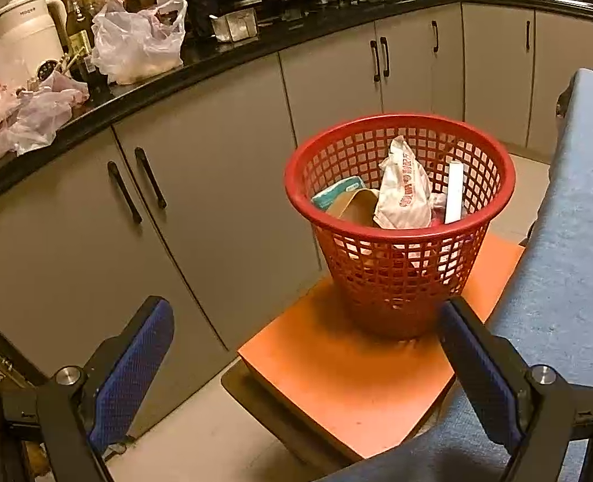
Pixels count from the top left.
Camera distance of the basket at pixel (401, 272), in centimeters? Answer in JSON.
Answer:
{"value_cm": 28.0}
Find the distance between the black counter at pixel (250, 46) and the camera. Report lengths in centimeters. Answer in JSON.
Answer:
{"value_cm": 63.4}
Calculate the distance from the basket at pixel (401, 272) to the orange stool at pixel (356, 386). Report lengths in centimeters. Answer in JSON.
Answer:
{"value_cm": 13.9}
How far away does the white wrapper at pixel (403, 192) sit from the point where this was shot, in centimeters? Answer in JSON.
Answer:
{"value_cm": 31.8}
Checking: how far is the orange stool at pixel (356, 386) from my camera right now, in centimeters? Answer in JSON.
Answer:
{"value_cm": 34.1}
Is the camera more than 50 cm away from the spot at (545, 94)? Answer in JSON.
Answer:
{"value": true}
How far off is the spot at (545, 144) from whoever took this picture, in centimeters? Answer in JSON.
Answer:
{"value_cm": 135.2}
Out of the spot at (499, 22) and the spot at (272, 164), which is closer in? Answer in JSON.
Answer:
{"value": "spot at (272, 164)"}
